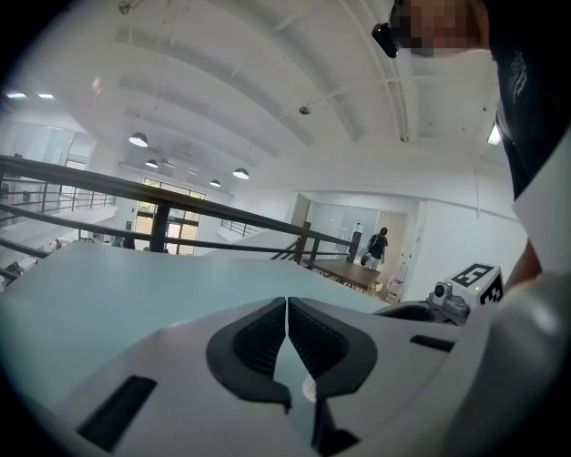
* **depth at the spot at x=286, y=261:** 101.6 centimeters.
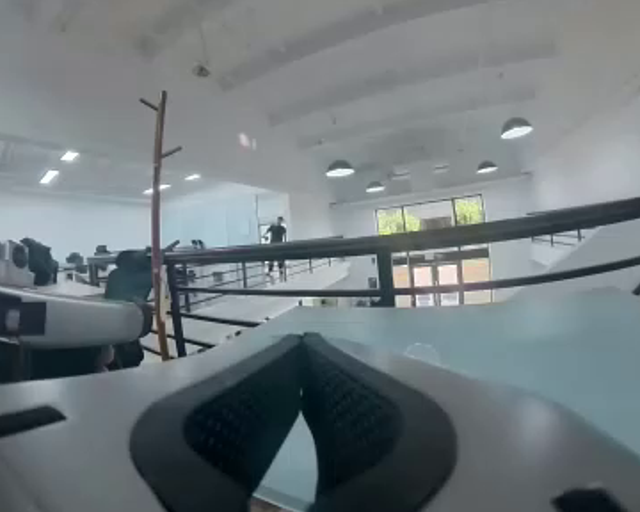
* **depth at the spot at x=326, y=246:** 119.3 centimeters.
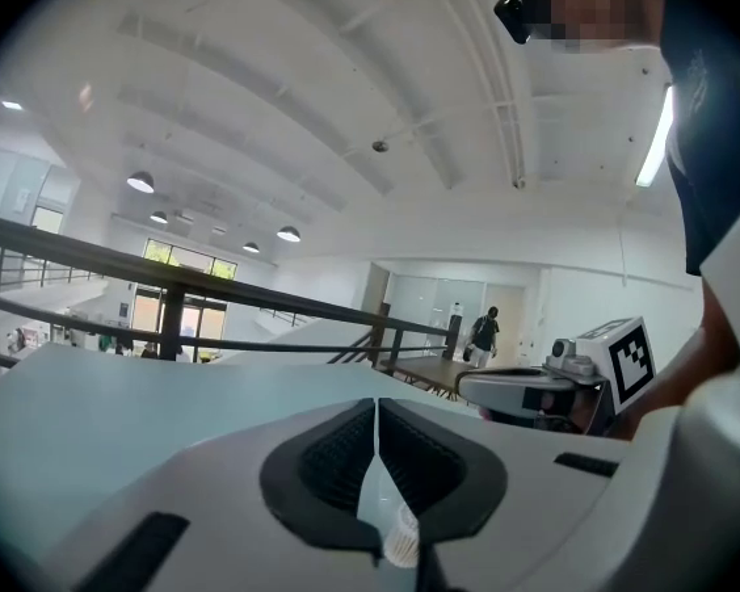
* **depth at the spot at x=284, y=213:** 493.0 centimeters.
